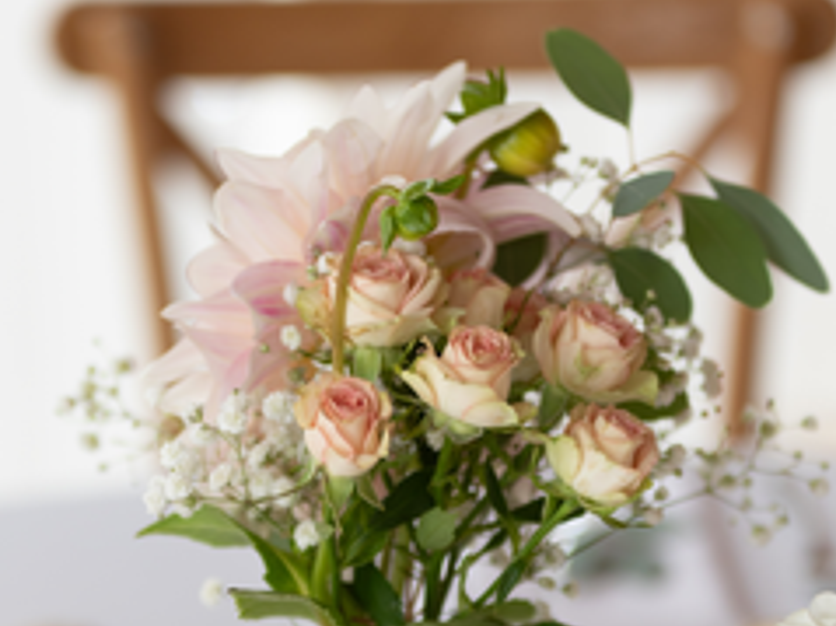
**Question:** Guess how far the wooden chair at 421,50 is from the lens.
**Answer:** 1.80 m

**Question:** Which one's further back, the flower bouquet at 431,491 or the spot at 459,22?
**Answer:** The spot at 459,22

**Question:** How far is the spot at 431,117 from me, looking through this camera?
**Answer:** 0.73 m

